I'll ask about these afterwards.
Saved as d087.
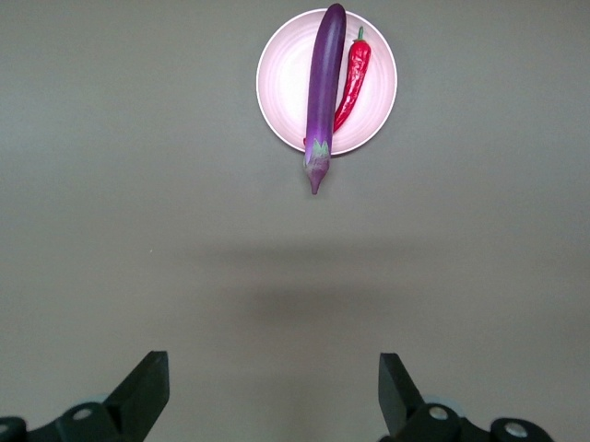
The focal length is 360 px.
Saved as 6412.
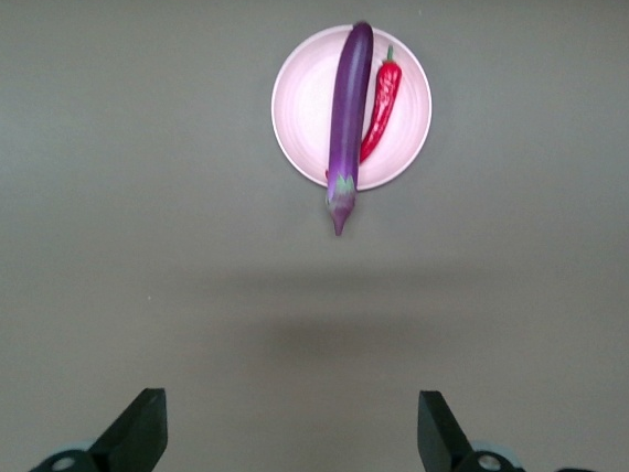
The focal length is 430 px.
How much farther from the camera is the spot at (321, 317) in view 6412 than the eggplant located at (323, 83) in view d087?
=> 119 mm.
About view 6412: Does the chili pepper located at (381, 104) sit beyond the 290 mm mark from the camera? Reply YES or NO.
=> YES.
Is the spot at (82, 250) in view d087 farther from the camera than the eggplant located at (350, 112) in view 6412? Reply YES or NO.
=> YES.
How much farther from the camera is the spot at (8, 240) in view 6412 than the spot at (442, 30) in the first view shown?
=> 98 mm.
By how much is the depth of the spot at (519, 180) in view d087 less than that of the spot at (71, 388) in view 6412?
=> 93 mm.
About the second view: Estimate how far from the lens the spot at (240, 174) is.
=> 569 mm.
